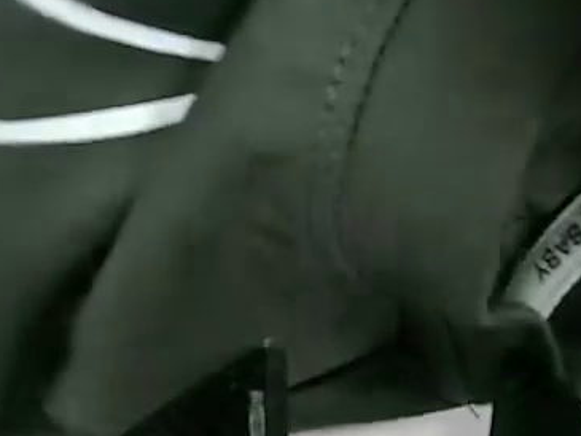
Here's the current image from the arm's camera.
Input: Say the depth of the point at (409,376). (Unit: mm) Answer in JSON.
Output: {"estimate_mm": 138}
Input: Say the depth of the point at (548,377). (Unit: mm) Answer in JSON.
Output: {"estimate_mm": 116}
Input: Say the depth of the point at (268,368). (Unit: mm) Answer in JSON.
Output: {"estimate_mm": 120}
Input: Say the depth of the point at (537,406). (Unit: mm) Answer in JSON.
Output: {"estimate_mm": 108}
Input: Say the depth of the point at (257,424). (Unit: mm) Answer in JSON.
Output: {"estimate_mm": 117}
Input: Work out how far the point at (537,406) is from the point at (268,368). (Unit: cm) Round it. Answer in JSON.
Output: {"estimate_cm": 4}
